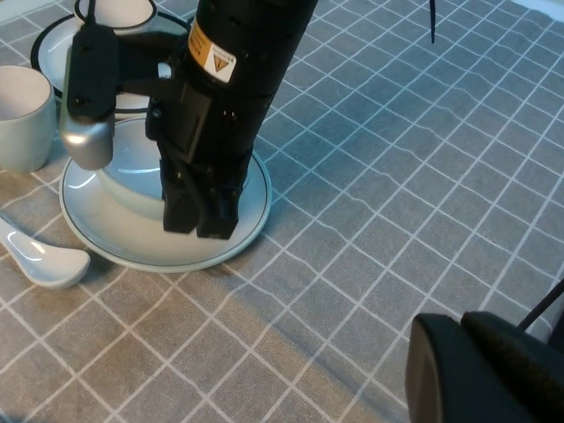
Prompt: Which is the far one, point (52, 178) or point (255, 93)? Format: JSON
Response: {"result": "point (52, 178)"}

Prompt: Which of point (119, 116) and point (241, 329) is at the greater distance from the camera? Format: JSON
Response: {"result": "point (119, 116)"}

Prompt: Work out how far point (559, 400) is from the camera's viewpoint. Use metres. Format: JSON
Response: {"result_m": 0.087}

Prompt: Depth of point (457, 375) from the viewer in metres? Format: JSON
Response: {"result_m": 0.094}

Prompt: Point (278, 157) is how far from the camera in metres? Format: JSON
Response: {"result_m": 0.532}

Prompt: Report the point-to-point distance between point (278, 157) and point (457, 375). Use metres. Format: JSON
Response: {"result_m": 0.447}

